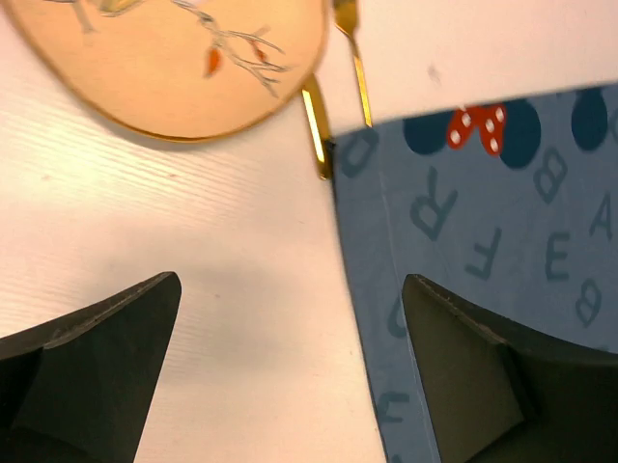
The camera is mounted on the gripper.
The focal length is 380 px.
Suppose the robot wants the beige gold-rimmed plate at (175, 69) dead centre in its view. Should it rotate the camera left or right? Left
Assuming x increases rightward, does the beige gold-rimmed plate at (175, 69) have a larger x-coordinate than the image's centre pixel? No
